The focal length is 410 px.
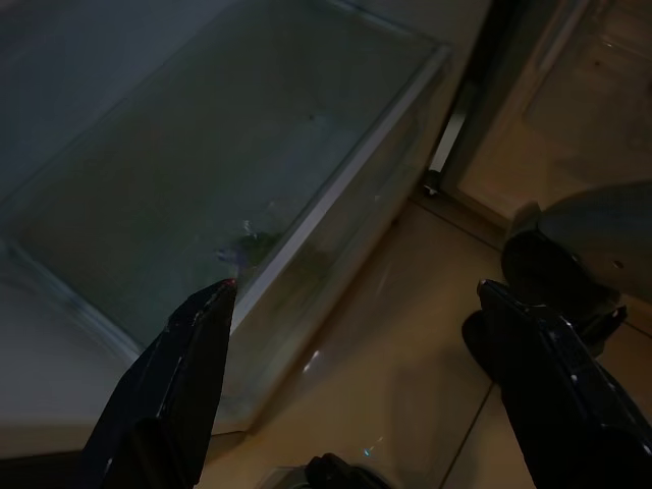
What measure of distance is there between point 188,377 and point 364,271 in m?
0.589

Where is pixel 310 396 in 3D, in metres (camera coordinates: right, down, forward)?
(-0.022, 0.217, 0.580)

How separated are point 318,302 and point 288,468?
225mm

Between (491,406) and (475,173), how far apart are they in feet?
1.127

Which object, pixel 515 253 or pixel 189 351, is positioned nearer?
pixel 189 351

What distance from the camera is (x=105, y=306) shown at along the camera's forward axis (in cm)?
37.5

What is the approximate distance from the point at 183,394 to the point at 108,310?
35.0 cm

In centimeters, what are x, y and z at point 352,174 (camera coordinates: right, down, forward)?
(2.6, -6.7, 39.0)

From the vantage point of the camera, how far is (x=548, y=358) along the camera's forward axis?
7.6cm

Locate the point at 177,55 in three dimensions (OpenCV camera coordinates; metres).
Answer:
(-0.165, -0.211, 0.452)

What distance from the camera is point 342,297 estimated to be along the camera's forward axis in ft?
2.096

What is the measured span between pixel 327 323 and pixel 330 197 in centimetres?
29.5

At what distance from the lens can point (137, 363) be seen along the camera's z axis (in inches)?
2.95

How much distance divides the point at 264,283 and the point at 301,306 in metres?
0.177

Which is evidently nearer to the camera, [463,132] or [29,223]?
[29,223]

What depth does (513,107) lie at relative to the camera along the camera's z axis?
448 millimetres

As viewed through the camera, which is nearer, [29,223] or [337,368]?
[29,223]

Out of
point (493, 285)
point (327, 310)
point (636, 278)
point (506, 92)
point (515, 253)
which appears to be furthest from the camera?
point (327, 310)

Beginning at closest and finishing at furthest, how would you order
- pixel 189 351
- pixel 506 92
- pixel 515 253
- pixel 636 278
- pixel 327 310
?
pixel 189 351, pixel 636 278, pixel 515 253, pixel 506 92, pixel 327 310

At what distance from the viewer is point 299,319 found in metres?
0.519

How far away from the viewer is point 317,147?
1.855ft

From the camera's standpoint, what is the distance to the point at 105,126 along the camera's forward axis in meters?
0.415

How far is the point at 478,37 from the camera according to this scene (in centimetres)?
42.1
